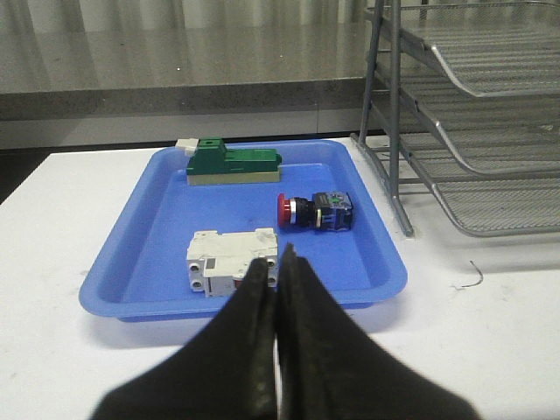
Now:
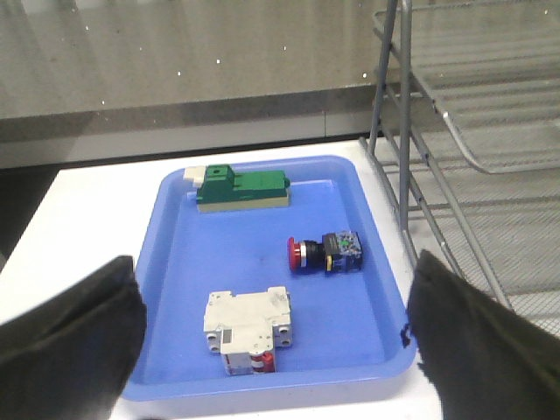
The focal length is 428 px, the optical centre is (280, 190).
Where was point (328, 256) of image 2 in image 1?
[318, 210]
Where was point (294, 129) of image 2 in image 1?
[287, 122]
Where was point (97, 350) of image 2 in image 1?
on the gripper
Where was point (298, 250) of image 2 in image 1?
[288, 206]
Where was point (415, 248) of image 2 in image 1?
[406, 214]
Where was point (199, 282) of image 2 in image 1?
[184, 236]
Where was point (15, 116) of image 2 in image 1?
[13, 93]
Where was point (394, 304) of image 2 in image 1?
[384, 247]
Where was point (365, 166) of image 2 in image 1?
[356, 155]
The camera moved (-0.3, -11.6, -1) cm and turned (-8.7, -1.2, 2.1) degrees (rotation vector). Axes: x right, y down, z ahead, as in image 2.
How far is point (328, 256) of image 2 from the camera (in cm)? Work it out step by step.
Same point in image 1: (318, 210)
Lens distortion: small
Corrected for the turn = (318, 210) rotated by (8.7, 1.2, -2.1) degrees = (327, 143)
Shift in y = 143 - 256 = -113 px
Pixels from centre = 143 - 190 = -47 px
Depth = (focal length * move down - pixels from centre * move ahead) / shift = (428 * (-11.6) - (-47) * (-1)) / (-113) = (-4964.8 - 47) / (-113) = -5011.8 / (-113) = 44.4 cm
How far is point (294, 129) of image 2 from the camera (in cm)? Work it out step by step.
Same point in image 1: (287, 122)
Lens distortion: small
Corrected for the turn = (287, 122) rotated by (8.7, 1.2, -2.1) degrees = (293, 53)
Shift in y = 53 - 129 = -76 px
Pixels from centre = 53 - 190 = -137 px
Depth = (focal length * move down - pixels from centre * move ahead) / shift = (428 * (-11.6) - (-137) * (-1)) / (-76) = (-4964.8 - 137) / (-76) = -5101.8 / (-76) = 67.1 cm
